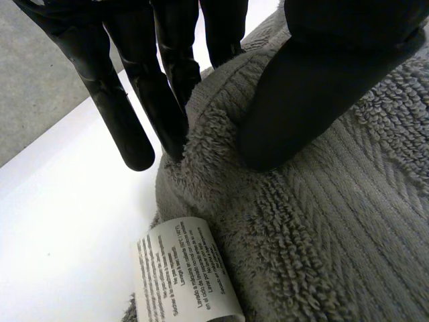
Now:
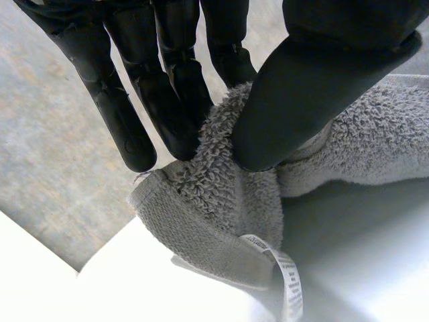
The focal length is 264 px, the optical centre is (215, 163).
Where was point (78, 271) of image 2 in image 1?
out of view
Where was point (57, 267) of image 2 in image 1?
out of view
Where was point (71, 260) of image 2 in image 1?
out of view
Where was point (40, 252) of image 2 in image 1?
out of view
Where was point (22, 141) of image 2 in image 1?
out of view
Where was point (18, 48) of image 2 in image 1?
out of view
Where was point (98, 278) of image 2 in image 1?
out of view
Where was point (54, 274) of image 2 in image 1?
out of view
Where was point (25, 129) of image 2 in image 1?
out of view
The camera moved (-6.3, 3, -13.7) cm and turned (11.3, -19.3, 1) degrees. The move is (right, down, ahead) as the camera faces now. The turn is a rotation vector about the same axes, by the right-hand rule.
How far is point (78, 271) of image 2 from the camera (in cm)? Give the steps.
In image 1: out of view, so can't triangulate
Depth ≈ 68.9 cm
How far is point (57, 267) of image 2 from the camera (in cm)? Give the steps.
In image 1: out of view, so can't triangulate
Depth ≈ 62.9 cm
